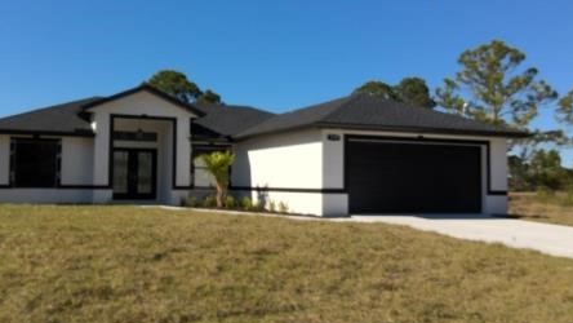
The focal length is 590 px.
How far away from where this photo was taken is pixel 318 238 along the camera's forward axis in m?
10.5

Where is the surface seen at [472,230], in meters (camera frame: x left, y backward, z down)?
(-4.21, -13.73, 1.57)

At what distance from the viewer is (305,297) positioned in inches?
281

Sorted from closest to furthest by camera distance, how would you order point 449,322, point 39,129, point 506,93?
point 449,322 → point 39,129 → point 506,93

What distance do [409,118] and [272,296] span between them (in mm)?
12838

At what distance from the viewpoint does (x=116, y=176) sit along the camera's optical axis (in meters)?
21.4

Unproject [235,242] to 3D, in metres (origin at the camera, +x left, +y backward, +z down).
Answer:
(0.85, -9.66, 1.33)

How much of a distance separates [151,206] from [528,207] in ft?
53.2

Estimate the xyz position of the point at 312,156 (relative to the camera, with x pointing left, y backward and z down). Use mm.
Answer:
(-754, -17186, -131)

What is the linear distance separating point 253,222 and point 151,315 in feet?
21.0

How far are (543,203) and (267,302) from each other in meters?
27.0

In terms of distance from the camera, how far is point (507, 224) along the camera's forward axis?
1574cm

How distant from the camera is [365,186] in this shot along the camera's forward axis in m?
17.9

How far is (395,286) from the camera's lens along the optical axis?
7.88 meters

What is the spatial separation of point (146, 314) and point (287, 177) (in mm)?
12512

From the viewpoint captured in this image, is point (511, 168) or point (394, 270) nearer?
point (394, 270)

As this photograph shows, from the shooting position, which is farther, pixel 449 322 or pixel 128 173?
pixel 128 173

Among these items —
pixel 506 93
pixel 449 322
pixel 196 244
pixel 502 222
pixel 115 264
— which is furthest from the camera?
pixel 506 93

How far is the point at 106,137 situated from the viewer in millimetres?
19629

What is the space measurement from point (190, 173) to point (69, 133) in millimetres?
4378

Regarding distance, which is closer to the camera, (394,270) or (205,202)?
(394,270)

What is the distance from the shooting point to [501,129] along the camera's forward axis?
1908 cm

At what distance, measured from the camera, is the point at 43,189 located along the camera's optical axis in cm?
1947
